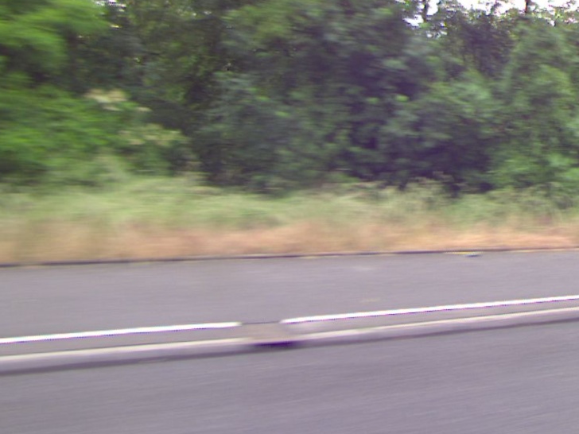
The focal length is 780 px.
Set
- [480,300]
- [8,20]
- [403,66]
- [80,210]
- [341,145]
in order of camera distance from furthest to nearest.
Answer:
[341,145], [403,66], [8,20], [80,210], [480,300]

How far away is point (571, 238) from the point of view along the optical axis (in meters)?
11.2

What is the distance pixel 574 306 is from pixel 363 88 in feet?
28.0

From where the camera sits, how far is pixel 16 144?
520 inches

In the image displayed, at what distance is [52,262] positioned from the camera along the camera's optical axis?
912cm

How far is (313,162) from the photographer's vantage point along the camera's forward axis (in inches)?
581

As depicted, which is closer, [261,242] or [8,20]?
[261,242]

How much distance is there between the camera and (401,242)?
10.6m

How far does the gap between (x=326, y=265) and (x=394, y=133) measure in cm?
537

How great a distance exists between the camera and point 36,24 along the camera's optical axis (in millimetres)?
14308

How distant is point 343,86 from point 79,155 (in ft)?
15.3

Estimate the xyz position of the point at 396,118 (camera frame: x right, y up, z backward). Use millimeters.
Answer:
(1897, 1679, -13780)

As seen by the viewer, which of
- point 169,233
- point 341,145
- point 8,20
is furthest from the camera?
point 341,145

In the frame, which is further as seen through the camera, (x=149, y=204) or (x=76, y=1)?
(x=76, y=1)

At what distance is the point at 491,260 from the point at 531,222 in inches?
128

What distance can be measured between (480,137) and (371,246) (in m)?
5.54

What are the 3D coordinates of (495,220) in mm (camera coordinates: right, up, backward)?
(3411, -75, -12617)

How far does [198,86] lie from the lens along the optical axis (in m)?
29.8

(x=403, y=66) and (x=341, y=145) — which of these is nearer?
(x=403, y=66)

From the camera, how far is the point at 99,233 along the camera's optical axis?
32.0ft

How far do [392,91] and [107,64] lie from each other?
7521mm

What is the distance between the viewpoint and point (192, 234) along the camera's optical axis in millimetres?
10012

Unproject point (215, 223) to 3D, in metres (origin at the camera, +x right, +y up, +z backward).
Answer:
(-0.89, -0.08, -10.31)
